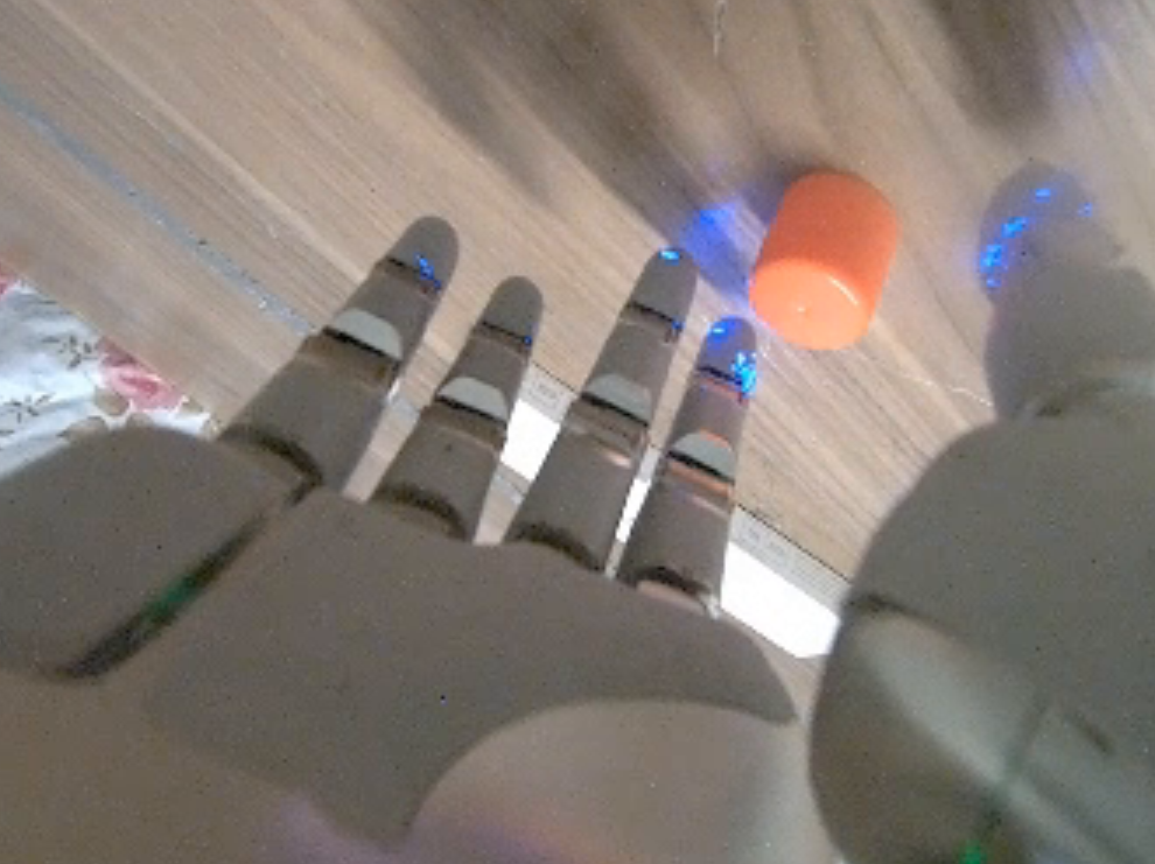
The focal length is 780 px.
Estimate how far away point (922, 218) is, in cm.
16.4
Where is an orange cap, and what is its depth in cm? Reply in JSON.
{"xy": [831, 243], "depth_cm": 15.6}
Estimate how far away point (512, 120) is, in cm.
19.6
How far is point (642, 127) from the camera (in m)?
0.18
